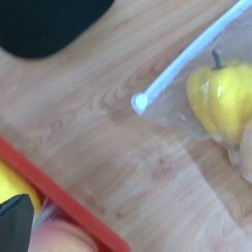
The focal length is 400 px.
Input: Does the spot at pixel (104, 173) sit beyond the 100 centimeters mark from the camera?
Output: nope
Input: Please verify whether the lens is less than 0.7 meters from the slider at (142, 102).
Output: yep
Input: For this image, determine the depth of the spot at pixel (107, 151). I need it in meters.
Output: Looks like 0.455 meters.
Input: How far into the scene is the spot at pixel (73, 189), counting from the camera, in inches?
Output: The depth is 17.5 inches.
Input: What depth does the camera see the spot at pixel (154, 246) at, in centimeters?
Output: About 43.7 centimeters.
